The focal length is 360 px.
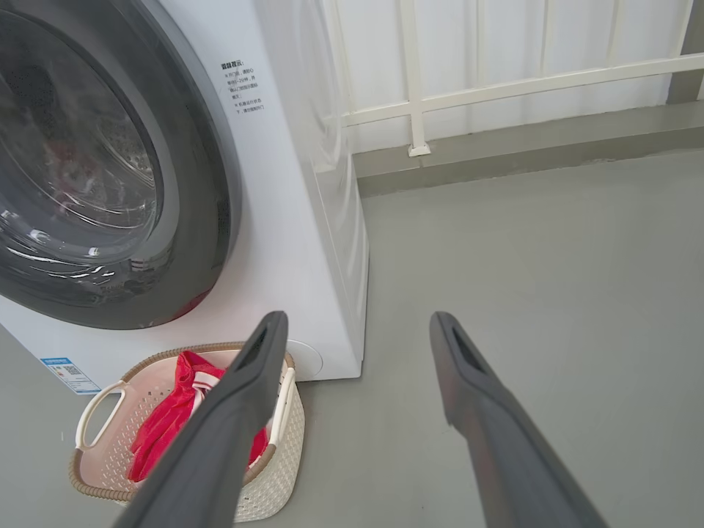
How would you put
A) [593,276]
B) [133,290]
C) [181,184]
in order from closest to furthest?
[181,184] < [133,290] < [593,276]

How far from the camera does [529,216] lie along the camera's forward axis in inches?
39.91

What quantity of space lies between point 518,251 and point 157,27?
82.9 cm

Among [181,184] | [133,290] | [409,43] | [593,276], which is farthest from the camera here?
[409,43]

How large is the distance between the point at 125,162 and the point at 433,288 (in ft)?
2.077

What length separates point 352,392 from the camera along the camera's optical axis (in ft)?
2.081

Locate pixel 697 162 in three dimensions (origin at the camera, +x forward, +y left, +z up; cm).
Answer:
(107.4, -103.5, 30.6)

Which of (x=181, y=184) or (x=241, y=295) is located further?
(x=241, y=295)

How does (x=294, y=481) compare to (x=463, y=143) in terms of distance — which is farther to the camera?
(x=463, y=143)

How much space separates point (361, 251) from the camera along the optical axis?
0.818 metres

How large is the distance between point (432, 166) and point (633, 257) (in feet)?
2.190

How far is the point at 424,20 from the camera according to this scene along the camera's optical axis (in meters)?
1.197

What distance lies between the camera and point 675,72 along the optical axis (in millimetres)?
1150

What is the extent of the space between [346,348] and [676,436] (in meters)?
0.482

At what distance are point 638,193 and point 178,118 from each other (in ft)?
3.777

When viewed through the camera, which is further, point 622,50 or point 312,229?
point 622,50

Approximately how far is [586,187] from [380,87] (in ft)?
2.442

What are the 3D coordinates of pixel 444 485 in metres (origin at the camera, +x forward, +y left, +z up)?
(0.475, -0.128, -0.306)

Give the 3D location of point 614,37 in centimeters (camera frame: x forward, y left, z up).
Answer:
(112.5, -80.3, 69.6)

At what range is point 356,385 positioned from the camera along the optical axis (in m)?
0.646

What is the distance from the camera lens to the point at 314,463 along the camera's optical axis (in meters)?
0.537

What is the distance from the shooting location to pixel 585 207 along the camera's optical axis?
0.992 metres

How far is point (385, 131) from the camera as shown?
141.4 cm
